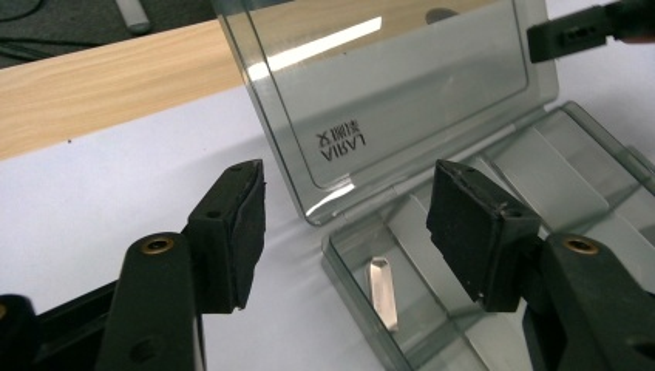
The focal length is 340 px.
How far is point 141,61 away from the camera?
0.261m

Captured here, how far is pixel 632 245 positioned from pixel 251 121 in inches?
9.18

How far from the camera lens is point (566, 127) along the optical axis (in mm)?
225

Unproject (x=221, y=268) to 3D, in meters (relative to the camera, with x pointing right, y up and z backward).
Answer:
(-0.020, -0.016, -0.065)

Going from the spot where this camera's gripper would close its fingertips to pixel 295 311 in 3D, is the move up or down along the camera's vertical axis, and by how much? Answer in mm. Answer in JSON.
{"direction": "down", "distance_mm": 63}

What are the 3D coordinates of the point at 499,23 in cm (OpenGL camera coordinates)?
(10.4, 9.7, -20.0)

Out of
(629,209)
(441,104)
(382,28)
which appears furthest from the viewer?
(629,209)

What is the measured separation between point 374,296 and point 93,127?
0.216 metres

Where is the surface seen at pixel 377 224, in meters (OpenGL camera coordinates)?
(0.030, -0.024, -0.202)

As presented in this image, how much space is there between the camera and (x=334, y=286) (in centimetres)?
18.2

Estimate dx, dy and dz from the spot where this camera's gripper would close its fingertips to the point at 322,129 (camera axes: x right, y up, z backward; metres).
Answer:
(-0.012, 0.029, -0.047)

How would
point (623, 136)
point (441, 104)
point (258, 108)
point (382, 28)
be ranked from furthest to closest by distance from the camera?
point (623, 136), point (441, 104), point (382, 28), point (258, 108)

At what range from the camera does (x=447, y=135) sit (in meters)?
0.192

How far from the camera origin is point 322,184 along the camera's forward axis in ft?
0.530

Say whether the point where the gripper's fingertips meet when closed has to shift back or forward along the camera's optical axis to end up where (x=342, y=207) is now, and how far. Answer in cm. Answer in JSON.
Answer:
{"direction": "forward", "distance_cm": 5.6}

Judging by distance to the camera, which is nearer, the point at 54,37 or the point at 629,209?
the point at 629,209

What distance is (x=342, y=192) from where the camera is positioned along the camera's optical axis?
0.545 feet

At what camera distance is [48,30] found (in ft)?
3.423

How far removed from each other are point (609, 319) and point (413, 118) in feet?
0.481

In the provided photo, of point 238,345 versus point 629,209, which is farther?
point 629,209

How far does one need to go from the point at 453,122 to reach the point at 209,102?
15.8cm

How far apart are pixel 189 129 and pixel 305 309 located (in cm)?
13.3

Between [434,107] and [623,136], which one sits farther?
[623,136]

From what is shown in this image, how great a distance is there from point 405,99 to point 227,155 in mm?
112

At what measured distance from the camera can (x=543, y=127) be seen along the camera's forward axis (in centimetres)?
23.0

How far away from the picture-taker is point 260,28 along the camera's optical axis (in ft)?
0.460

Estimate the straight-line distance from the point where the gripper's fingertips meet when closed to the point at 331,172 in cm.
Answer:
5.3
